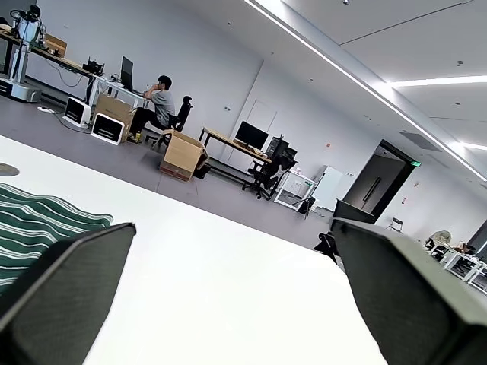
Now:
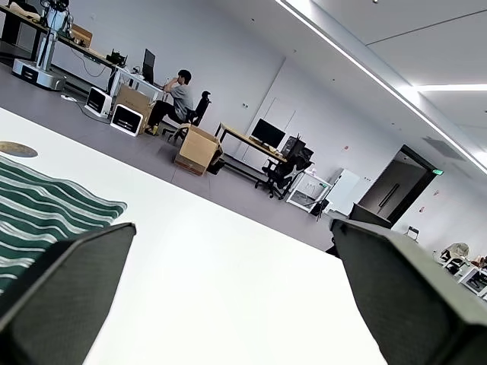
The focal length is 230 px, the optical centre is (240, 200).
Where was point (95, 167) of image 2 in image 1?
[78, 181]
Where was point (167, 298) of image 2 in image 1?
[159, 305]
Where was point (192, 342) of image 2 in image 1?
[186, 345]
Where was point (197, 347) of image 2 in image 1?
[190, 349]
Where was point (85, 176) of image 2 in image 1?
[68, 191]
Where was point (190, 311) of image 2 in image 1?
[182, 316]
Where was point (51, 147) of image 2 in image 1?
[32, 163]
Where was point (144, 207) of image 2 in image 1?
[130, 218]
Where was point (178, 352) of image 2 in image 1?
[172, 356]
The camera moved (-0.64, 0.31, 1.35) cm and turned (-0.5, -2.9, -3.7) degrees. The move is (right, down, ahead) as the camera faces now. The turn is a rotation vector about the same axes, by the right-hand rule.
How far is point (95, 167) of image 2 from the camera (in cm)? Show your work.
In image 1: (78, 181)
Lens distortion: small
Without the rotation = (78, 181) rotated by (0.5, 2.9, 3.7) degrees = (96, 170)
Parallax in y = 170 - 167 = 3 px, too small to triangulate
Estimated depth ≈ 43.7 cm
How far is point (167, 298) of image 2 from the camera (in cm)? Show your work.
In image 1: (159, 305)
Lens distortion: small
Without the rotation = (159, 305) rotated by (0.5, 2.9, 3.7) degrees = (166, 296)
Parallax in y = 296 - 298 = -2 px, too small to triangulate
Estimated depth ≈ 27.0 cm
